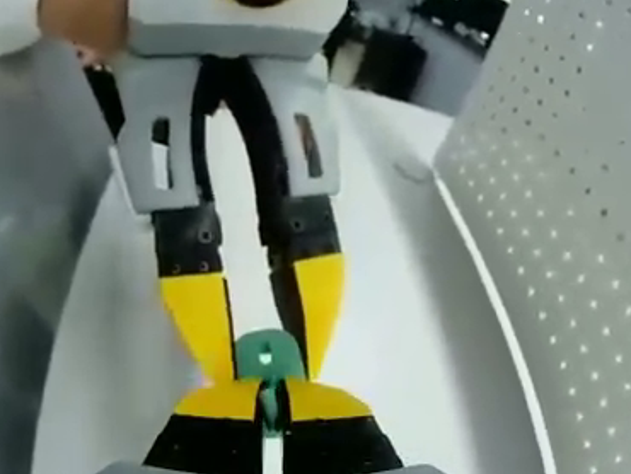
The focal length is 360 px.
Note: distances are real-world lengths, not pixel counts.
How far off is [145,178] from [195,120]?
0.029 meters

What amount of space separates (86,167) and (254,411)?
0.283 metres

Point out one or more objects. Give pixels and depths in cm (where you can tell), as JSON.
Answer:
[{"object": "pegboard", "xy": [625, 232]}, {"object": "teal plate", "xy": [265, 353], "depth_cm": 12.4}, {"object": "hook", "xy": [266, 413]}]

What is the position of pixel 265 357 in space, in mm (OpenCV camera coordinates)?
(-17, 43, 124)

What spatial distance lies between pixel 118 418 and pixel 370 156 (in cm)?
40.8

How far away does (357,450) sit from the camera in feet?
0.228

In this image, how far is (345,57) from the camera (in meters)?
3.150

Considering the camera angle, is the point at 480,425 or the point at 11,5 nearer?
the point at 11,5

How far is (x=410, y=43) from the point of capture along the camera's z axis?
2184 mm

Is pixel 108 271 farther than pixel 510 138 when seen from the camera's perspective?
No

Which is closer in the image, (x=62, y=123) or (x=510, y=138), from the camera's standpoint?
(x=62, y=123)

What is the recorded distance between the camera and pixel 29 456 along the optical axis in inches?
5.58

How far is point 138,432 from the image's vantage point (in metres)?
0.171

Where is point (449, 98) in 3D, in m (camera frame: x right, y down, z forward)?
(0.874, -0.861, 2.075)

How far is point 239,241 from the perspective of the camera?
29.7 cm

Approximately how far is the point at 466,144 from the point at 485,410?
0.301 m

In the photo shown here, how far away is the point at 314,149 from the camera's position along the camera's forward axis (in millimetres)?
135

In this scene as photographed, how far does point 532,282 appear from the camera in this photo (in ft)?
0.968
